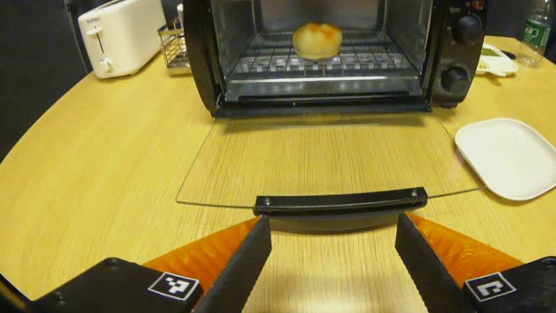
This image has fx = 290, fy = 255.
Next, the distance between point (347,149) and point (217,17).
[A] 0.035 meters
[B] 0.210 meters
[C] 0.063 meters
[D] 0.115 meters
B
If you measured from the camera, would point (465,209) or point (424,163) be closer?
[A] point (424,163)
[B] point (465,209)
B
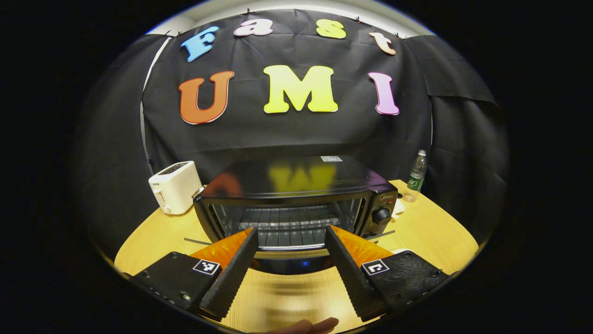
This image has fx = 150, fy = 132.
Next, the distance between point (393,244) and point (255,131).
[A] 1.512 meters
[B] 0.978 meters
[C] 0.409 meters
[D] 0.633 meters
D
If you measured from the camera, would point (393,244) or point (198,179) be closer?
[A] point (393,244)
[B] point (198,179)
A
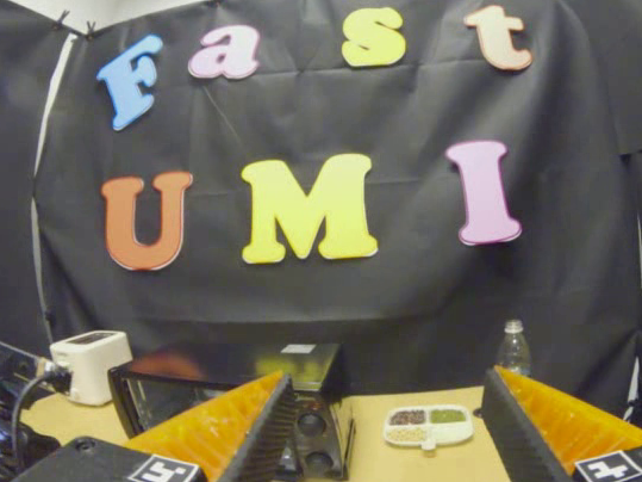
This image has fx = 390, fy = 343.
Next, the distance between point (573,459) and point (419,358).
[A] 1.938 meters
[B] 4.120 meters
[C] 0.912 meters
C
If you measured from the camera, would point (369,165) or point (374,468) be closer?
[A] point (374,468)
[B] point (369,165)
A
